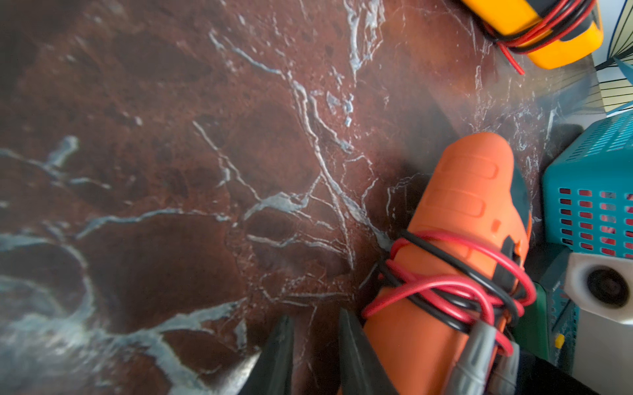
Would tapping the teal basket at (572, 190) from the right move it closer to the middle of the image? yes
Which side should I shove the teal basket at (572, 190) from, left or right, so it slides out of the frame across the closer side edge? left
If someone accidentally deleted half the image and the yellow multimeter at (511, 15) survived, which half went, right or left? left
